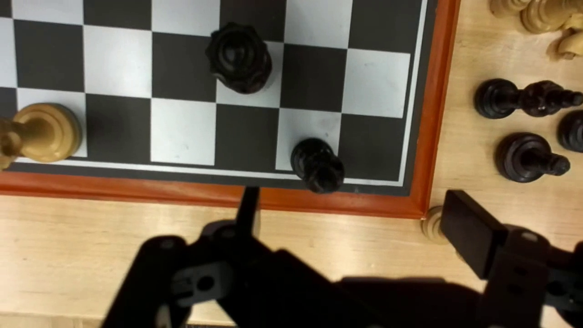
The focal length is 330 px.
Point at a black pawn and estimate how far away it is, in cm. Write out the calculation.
Location: (318, 165)
Edge pixels: (301, 179), (334, 153)
Size in the image = √((334 - 301)² + (179 - 153)²) = 42 px
Physical size ≈ 2.3 cm
Depth = focal length · physical size / size in the image = 330 · 2.3 / 42 = 18.1 cm
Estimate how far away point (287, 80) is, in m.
0.21
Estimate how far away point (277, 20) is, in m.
0.20
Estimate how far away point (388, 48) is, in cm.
21.0
